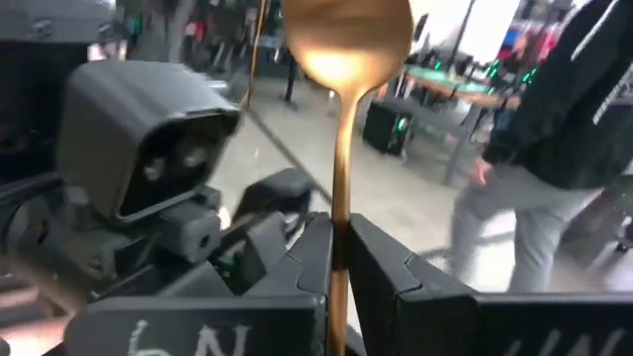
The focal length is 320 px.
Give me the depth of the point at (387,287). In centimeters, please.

about 6.6 centimeters

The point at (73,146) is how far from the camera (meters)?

about 0.107 meters

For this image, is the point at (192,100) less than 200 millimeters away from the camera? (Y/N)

Y

